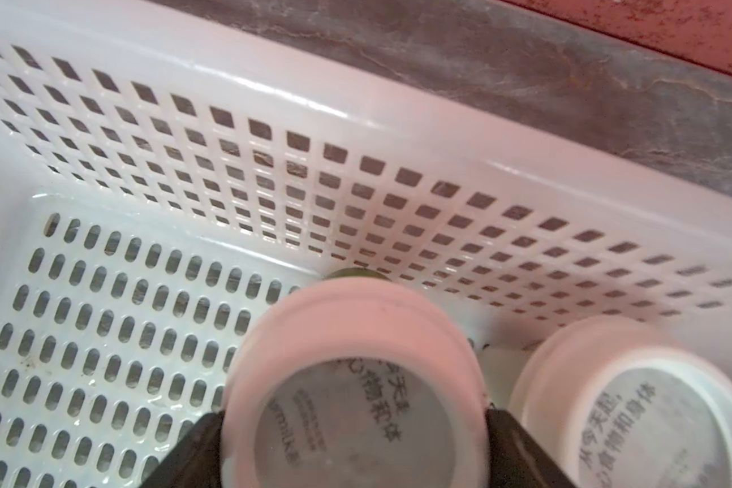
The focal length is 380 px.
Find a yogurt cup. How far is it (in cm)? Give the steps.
Location: (343, 320)
Edges: (223, 420), (486, 420)
Size in pixels = 486 - 223 = 263 px
True size ≈ 5.8 cm
Distance from the camera = focal length · true size / size in pixels = 380 · 5.8 / 263 = 8.4 cm
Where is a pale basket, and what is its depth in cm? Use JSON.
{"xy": [343, 80], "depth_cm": 8.9}
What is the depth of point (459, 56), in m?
0.21
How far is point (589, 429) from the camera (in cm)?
10.8
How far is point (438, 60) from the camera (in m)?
0.21
